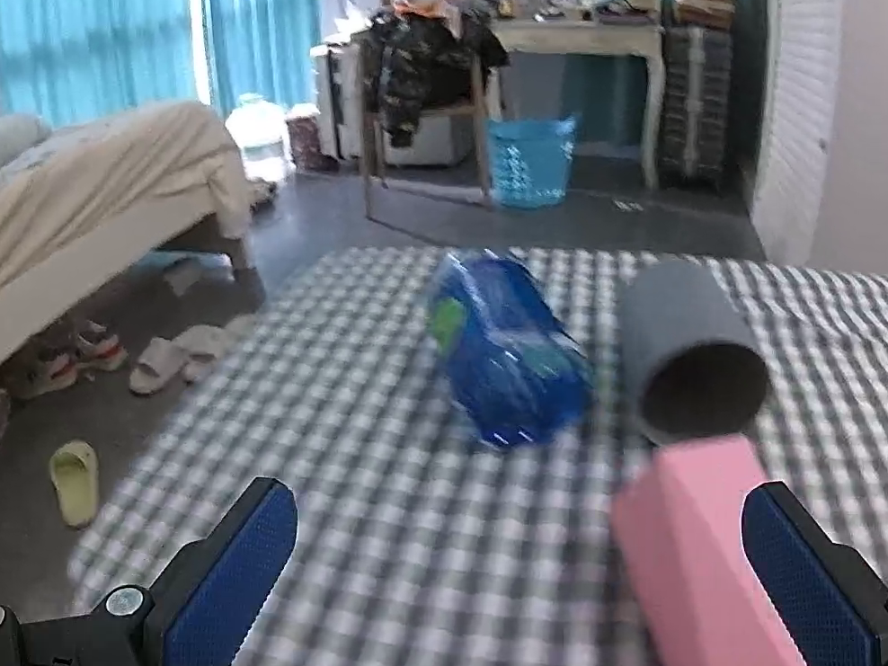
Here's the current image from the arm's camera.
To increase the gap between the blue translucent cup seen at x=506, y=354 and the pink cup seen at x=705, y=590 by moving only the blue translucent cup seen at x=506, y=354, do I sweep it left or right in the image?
left

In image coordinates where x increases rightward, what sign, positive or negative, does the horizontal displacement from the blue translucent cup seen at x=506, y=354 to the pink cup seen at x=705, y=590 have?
positive

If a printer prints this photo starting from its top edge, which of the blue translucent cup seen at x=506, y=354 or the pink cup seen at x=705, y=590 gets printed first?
the blue translucent cup

